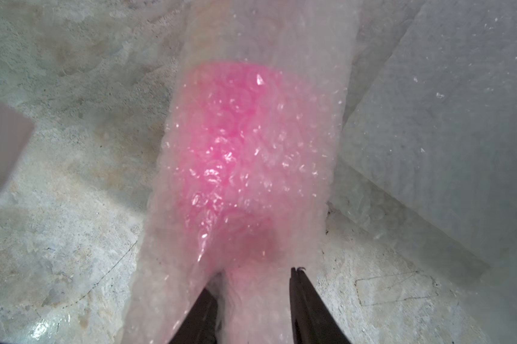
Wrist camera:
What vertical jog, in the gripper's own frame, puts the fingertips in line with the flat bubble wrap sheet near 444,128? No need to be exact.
Shift 4 centimeters up.
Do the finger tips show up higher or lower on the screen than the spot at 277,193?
In the frame, the finger tips appear lower than the spot at 277,193.
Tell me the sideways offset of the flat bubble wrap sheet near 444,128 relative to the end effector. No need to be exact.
Approximately 14 centimeters right.
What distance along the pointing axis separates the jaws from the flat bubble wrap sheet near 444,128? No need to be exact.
The flat bubble wrap sheet near 444,128: 8 centimeters.
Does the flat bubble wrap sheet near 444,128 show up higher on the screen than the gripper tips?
Yes.
